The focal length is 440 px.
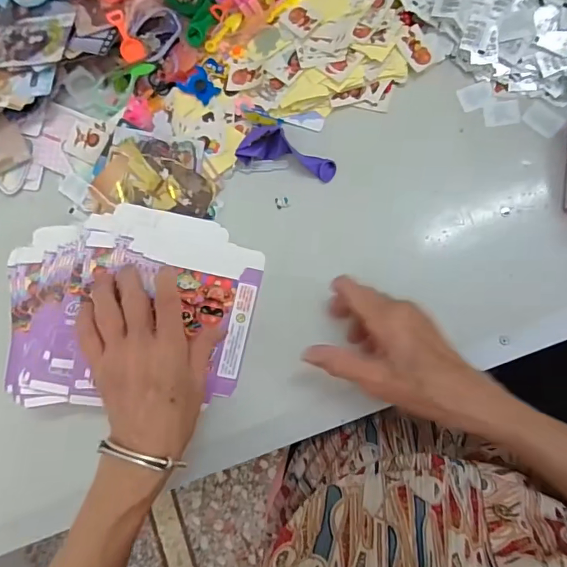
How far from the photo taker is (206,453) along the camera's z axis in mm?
392

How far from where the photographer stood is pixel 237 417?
1.323ft

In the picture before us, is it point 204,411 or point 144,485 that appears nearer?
point 144,485

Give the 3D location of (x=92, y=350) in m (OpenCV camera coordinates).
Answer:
(-0.143, 0.051, 0.356)

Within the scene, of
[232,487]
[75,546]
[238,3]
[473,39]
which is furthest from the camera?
[232,487]

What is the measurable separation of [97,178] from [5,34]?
0.178 m

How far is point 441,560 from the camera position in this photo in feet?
0.782

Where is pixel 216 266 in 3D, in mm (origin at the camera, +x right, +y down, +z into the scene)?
(-58, -16, 411)

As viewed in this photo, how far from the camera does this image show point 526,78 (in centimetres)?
37.5

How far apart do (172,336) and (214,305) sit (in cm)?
6.7

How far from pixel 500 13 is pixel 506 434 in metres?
0.354

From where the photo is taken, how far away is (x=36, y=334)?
0.391m

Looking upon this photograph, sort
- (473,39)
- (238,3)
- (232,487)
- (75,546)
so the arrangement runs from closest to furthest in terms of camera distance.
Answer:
(75,546), (473,39), (238,3), (232,487)

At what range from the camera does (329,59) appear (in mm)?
405

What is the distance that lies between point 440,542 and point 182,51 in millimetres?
469

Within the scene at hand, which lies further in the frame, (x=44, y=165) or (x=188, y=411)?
(x=44, y=165)

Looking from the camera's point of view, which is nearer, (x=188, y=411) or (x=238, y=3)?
(x=188, y=411)

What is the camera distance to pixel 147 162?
434mm

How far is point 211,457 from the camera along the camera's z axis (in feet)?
1.283

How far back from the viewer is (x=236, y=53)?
0.442 metres

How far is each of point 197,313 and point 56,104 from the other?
267 mm

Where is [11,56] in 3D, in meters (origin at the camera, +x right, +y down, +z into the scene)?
(-0.261, -0.222, 0.459)

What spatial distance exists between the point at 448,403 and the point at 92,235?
0.322 metres
